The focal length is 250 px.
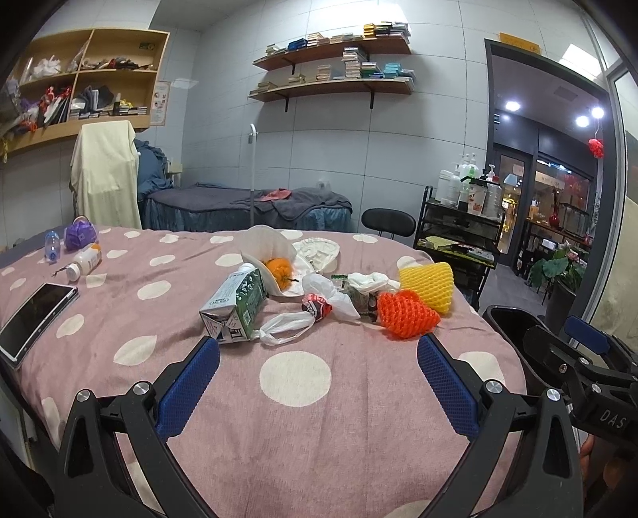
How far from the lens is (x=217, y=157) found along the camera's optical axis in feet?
6.944

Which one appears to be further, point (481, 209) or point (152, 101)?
point (152, 101)

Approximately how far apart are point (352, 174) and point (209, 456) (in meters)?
1.595

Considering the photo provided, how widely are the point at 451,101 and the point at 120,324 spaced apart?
1.677 meters

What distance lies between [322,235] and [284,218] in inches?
16.34

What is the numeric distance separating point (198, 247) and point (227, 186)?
1787 mm

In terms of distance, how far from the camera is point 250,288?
10.95 inches

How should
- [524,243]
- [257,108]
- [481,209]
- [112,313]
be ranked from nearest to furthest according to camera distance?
1. [112,313]
2. [481,209]
3. [257,108]
4. [524,243]

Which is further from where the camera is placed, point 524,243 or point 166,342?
point 524,243

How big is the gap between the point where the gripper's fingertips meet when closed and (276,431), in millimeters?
104

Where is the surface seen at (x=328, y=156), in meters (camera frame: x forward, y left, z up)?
(1.552, -0.055, 0.755)

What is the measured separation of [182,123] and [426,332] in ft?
10.770

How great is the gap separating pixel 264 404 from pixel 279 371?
0.041m

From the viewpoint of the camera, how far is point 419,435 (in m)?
0.148

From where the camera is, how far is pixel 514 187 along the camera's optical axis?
3.141m

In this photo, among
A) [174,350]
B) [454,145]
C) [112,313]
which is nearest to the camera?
[174,350]

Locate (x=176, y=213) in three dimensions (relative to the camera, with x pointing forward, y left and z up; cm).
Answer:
(139.7, 95.6, 36.0)

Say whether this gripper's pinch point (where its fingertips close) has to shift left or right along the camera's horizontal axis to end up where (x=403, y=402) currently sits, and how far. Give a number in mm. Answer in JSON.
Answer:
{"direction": "right", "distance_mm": 72}

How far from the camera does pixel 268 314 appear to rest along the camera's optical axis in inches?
12.36

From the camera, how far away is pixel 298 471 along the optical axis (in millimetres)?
128

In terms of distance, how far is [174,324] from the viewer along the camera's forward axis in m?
0.285

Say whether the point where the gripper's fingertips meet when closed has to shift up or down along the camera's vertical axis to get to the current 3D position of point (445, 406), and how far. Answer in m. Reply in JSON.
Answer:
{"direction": "down", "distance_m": 0.020}

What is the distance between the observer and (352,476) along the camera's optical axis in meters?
0.123

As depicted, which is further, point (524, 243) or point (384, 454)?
point (524, 243)

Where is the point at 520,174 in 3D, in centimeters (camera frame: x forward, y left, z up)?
(300.0, -351.2, 164.1)

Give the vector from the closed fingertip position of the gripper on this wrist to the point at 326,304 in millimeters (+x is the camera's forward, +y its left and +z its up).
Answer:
(177, -8, -11)

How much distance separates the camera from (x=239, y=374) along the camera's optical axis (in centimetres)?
21.2
